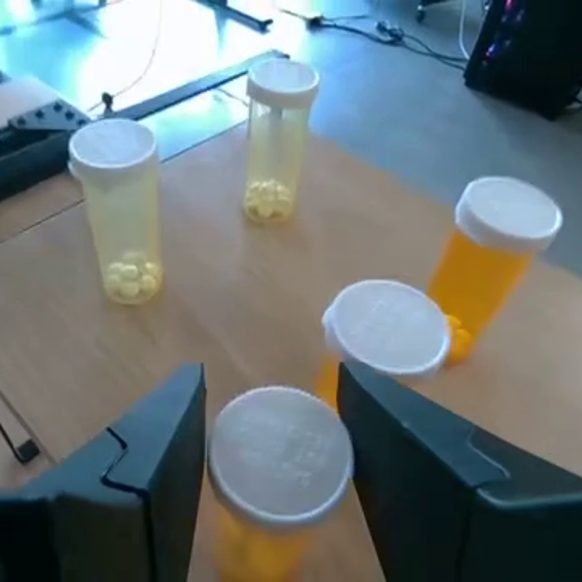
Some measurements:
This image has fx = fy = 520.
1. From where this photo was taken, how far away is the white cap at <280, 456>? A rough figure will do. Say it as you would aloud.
nine centimetres
